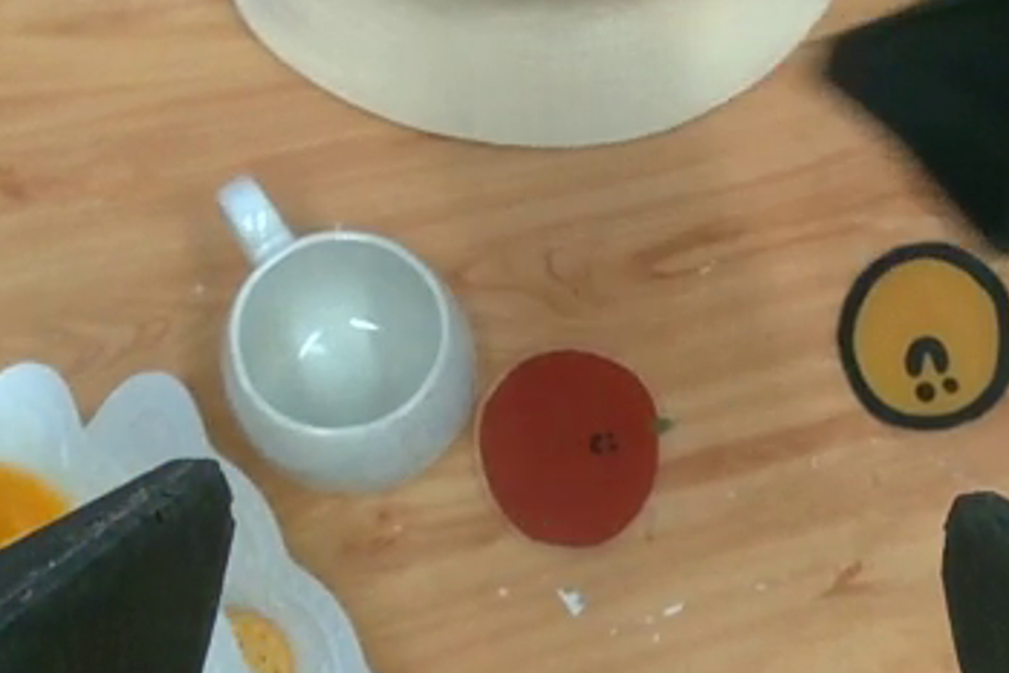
Prompt: Which way should the wrist camera pan, left or right, to push the white mug out of the image soonest?
Response: right

Prompt: Pulling the white mug to centre it in the picture: is the leading edge its left or right side?
Response: right

